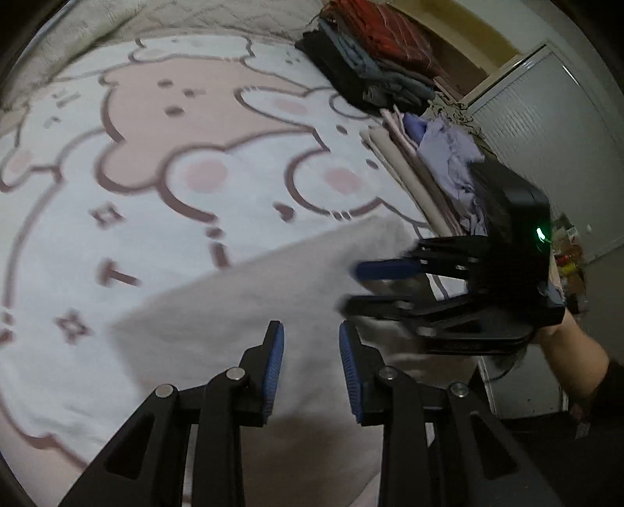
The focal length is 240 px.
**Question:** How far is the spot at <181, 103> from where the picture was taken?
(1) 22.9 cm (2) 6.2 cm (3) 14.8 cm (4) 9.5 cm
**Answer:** 1

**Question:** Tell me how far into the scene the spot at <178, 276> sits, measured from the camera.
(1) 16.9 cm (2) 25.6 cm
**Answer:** 1

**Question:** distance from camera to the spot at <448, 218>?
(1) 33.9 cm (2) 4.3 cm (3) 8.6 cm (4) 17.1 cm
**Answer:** 1

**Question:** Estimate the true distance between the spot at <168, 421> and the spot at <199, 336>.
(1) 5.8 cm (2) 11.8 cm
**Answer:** 2

